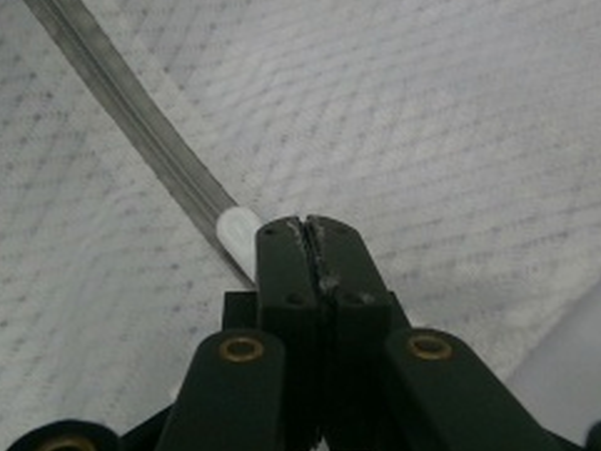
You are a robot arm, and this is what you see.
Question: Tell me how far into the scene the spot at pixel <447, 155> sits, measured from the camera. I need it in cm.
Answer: About 13.6 cm.

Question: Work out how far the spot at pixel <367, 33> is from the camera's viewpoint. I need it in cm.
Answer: That's 15.7 cm.

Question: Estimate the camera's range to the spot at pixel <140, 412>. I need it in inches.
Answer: 4.4 in from the camera.

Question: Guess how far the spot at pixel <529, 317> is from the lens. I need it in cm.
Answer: 11.5 cm or so.

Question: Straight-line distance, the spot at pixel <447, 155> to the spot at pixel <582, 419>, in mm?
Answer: I'd say 65 mm.

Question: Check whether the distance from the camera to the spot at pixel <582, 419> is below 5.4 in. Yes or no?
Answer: Yes

